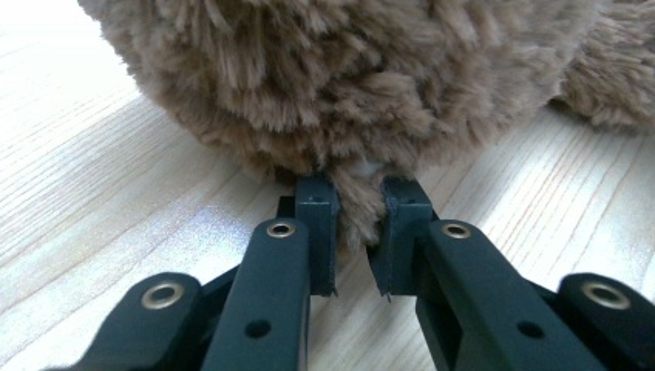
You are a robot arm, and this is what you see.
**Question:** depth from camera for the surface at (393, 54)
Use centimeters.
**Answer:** Around 7.2 cm.

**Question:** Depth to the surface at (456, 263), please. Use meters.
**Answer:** The surface at (456, 263) sits about 0.063 m away.

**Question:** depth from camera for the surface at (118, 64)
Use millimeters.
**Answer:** It's 138 mm away.

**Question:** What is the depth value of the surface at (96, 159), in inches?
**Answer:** It's about 4.6 in away.

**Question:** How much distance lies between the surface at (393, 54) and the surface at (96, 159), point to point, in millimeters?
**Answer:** Approximately 108 mm.

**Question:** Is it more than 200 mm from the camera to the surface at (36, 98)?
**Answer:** No.

